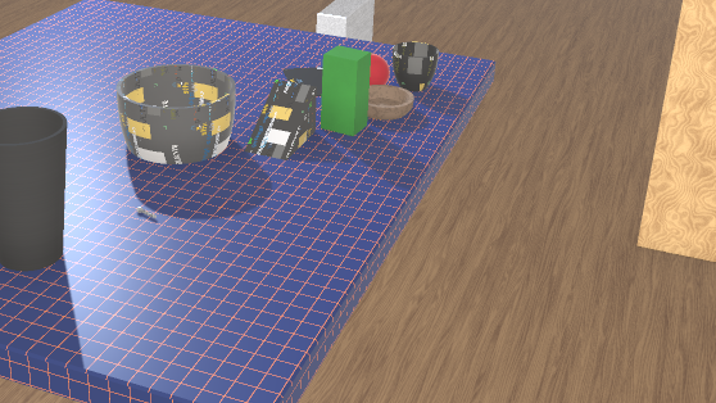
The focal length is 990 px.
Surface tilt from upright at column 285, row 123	56 degrees
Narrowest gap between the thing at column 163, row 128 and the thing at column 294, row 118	19 millimeters
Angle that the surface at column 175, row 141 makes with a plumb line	8 degrees
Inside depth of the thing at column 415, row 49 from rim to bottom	43 millimeters
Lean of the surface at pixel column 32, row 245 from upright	6 degrees
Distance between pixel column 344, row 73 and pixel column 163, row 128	192 millimeters
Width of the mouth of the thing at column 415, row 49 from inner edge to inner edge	50 millimeters
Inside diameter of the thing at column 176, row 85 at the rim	108 millimeters
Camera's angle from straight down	61 degrees
